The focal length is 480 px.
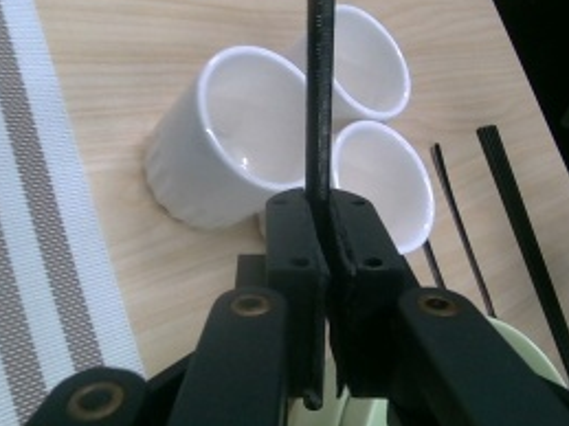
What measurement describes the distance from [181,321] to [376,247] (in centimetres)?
15.1

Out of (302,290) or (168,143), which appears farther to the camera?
(168,143)

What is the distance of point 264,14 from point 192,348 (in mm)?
210

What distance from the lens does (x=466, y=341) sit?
2.56 inches

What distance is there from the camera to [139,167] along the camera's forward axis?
22.4 cm

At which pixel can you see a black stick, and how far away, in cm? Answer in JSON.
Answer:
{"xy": [321, 58], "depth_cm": 9.5}

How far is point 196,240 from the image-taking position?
23.0cm

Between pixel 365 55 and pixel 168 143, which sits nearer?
pixel 168 143

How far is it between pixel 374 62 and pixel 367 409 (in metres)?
0.176

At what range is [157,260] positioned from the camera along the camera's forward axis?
217 millimetres

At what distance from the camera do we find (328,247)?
0.097 metres

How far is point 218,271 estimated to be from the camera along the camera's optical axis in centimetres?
23.3

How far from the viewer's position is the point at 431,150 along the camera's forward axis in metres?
0.363

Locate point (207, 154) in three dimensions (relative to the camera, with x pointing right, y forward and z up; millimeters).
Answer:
(-28, 174, 21)

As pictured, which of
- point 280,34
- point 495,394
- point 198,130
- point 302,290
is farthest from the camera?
point 280,34

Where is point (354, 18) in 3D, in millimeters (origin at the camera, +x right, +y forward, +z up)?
(36, 243, 100)

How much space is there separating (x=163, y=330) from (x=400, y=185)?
0.133 metres

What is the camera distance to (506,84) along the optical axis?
1.539 ft
